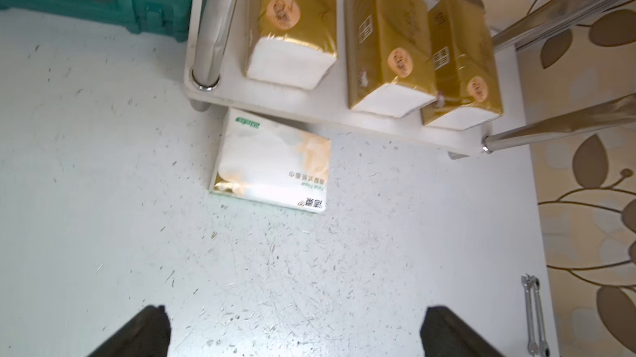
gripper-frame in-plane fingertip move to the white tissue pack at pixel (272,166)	left 2.7 cm / down 4.8 cm
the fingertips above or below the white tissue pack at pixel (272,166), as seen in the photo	below
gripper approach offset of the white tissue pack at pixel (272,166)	20.7 cm
